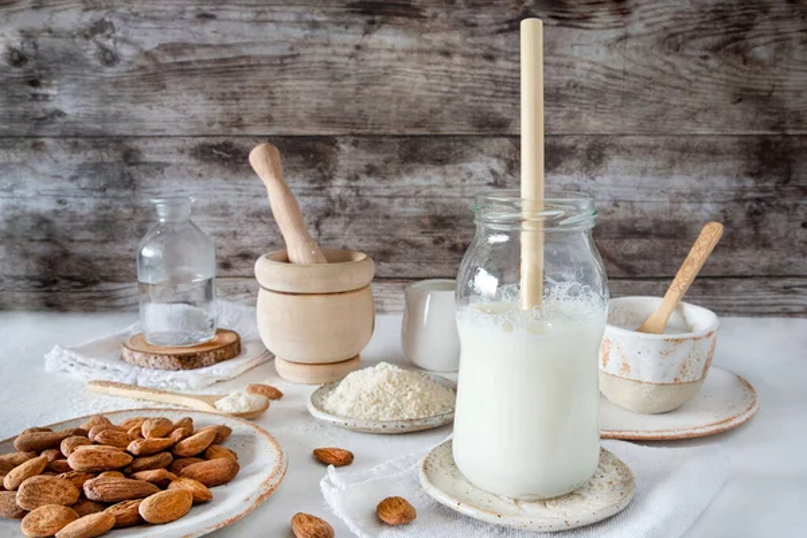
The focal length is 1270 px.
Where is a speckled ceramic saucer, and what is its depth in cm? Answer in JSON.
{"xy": [530, 513], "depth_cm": 58.9}
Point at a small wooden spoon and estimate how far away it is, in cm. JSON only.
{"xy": [170, 397], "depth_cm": 76.8}
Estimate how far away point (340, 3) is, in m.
0.989
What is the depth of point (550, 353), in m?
0.597
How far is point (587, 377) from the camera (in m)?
0.612
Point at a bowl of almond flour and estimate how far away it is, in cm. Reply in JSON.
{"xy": [385, 401], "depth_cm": 72.8}
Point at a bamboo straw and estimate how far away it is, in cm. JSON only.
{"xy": [531, 159], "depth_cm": 58.5}
